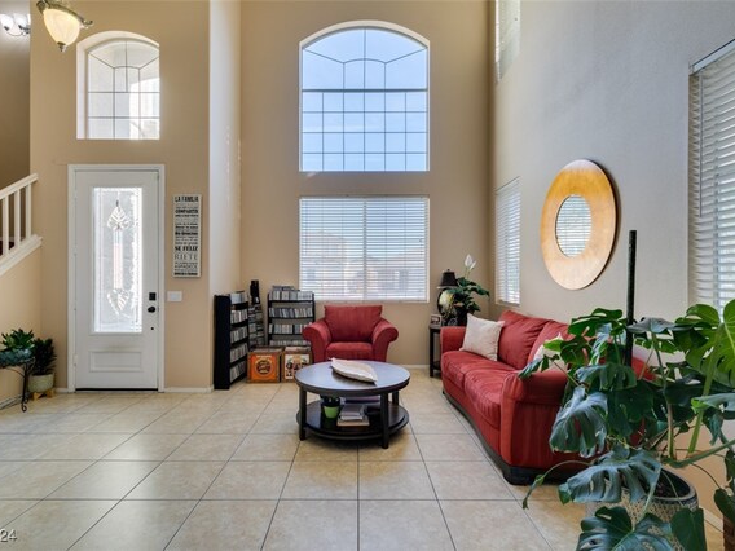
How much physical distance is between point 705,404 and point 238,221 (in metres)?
5.02

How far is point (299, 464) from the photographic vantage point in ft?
8.40

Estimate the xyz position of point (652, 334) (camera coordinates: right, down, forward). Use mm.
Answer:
(1047, 217, 1363)

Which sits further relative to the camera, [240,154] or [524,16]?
[240,154]

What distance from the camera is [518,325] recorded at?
143 inches

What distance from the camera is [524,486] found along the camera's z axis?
234 centimetres

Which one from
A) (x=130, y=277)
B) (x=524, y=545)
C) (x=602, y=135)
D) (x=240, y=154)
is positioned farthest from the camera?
(x=240, y=154)

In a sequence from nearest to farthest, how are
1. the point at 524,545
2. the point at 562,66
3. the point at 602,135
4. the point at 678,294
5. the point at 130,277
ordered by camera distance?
the point at 524,545
the point at 678,294
the point at 602,135
the point at 562,66
the point at 130,277

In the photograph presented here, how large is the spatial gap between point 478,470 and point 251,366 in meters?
2.97

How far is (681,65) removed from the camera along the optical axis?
7.14 feet

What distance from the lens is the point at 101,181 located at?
404cm

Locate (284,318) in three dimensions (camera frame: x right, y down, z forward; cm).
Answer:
(-117, 61, 502)

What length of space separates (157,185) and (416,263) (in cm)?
345

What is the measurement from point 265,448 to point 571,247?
3089mm

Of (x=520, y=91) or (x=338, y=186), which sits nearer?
(x=520, y=91)

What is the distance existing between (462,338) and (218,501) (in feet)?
9.40

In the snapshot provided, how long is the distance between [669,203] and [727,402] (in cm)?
163

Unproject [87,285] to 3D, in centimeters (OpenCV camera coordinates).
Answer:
(-318, 11, 401)

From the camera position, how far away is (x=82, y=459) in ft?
8.45

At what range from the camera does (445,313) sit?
4854 mm

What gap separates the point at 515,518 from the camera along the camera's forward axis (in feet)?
6.70

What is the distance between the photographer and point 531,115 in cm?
402

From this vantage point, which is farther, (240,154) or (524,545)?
(240,154)
